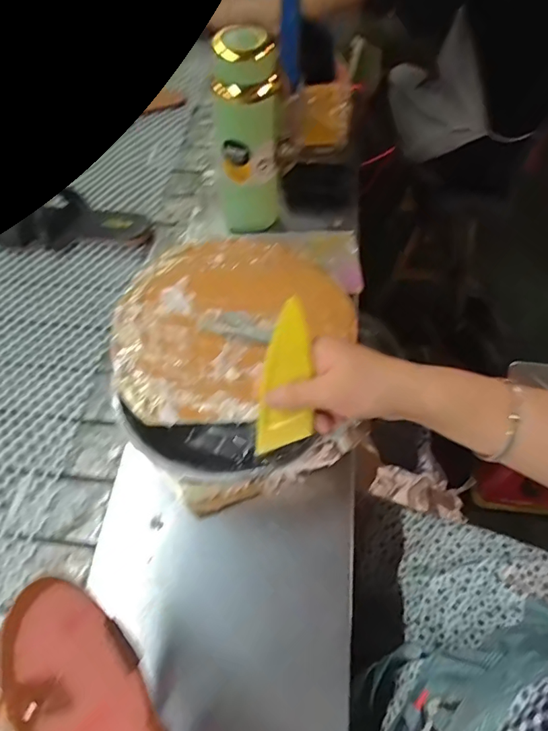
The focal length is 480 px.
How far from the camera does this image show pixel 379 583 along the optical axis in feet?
1.76

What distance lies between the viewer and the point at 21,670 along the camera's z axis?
0.913 ft

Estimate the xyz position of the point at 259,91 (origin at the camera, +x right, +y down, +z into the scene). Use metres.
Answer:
(-0.017, -0.316, 0.551)

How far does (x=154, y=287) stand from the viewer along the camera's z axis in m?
0.52

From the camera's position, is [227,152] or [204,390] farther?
[227,152]

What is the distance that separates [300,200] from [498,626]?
1.970ft

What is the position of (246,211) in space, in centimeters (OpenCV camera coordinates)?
(-4.1, -22.5, 69.6)

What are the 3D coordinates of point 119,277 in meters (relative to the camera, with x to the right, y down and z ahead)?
(-0.220, -0.125, 0.681)

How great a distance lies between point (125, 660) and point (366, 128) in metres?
1.21

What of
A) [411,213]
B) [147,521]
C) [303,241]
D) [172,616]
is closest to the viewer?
[172,616]

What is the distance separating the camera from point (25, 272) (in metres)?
0.69

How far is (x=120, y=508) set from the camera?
483 mm

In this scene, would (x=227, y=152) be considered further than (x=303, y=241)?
No

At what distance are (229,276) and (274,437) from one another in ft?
0.68

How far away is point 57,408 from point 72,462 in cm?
6.9

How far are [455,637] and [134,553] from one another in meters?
0.33

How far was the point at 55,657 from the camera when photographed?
294 millimetres

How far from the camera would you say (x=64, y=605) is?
31.9 centimetres

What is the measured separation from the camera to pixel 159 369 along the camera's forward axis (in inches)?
18.60

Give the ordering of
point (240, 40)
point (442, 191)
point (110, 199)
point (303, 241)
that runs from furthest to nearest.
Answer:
1. point (442, 191)
2. point (110, 199)
3. point (303, 241)
4. point (240, 40)

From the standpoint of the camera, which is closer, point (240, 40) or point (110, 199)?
point (240, 40)

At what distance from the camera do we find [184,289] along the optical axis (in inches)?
20.62

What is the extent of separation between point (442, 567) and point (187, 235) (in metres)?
0.54
